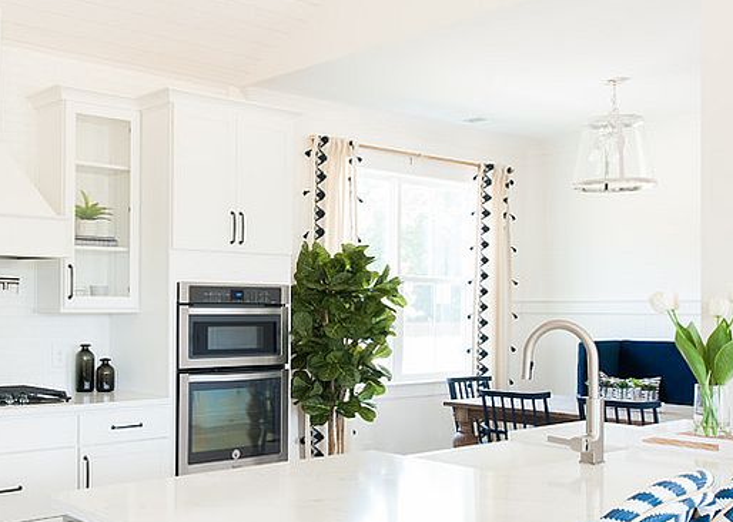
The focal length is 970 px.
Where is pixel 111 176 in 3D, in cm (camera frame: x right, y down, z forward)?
(-136, -45, 513)

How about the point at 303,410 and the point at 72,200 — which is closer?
the point at 72,200

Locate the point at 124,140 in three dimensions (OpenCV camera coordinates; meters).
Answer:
(-1.30, -0.64, 5.15)

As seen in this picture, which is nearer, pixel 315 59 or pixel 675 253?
pixel 315 59

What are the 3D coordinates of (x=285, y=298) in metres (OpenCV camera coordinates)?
(-0.47, 0.22, 5.52)

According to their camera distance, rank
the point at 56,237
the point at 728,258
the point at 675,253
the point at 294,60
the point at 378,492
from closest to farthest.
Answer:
the point at 378,492, the point at 728,258, the point at 56,237, the point at 294,60, the point at 675,253

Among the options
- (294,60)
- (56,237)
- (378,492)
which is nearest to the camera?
(378,492)

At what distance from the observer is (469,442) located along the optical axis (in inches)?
245

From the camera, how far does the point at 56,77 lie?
5.18 meters

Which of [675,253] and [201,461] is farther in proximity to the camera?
[675,253]

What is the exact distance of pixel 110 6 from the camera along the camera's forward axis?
16.0ft

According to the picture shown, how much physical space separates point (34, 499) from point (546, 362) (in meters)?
4.68

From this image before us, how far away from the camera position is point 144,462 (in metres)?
4.79

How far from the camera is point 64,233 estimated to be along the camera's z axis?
4656 millimetres

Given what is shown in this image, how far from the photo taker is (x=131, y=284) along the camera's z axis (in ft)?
16.7

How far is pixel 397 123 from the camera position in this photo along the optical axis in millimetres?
7021

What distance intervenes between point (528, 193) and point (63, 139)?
4.32m

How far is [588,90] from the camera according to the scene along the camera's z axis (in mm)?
6256

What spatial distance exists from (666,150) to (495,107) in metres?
1.45

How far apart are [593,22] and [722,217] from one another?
1.46 m

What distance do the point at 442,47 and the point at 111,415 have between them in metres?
2.53

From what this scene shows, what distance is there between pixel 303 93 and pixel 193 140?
4.33ft

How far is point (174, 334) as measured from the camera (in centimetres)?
496
